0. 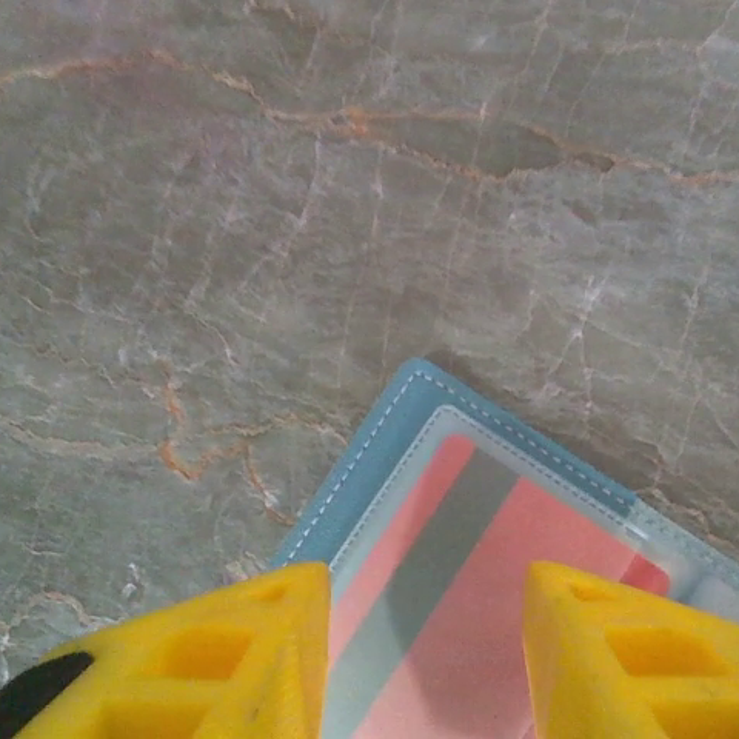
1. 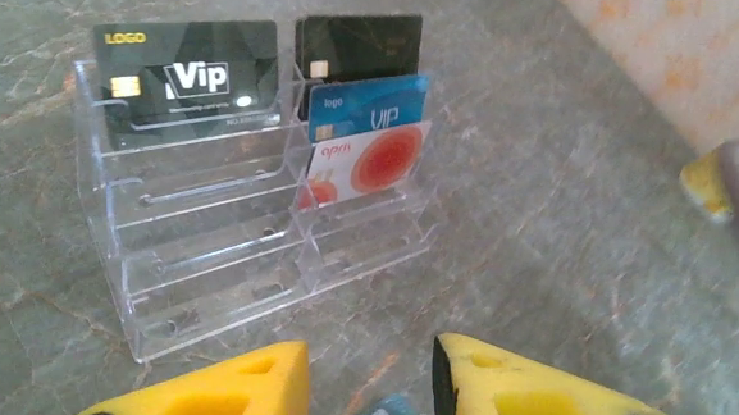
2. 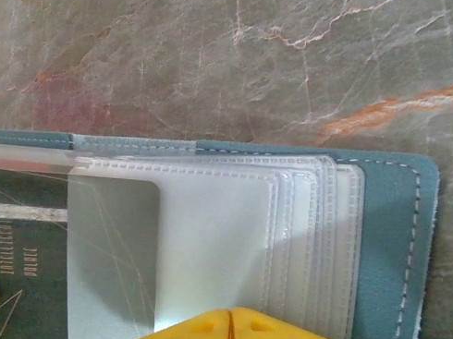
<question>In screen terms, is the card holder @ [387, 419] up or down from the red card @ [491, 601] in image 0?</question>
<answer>up</answer>
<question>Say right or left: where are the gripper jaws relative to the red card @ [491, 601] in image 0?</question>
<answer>left</answer>
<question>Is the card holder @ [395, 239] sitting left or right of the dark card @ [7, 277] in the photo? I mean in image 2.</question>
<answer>right</answer>
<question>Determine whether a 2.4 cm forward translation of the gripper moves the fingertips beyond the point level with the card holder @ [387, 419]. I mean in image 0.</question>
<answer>no</answer>
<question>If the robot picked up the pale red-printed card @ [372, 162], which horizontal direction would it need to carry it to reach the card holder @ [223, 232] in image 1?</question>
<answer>left</answer>
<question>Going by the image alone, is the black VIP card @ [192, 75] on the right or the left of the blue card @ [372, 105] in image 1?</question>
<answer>left</answer>
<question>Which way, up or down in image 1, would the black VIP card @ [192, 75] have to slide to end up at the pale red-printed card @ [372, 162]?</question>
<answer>down</answer>
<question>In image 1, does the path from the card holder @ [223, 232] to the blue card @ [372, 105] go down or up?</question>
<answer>up</answer>
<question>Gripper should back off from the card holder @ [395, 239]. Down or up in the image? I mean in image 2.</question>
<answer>down</answer>
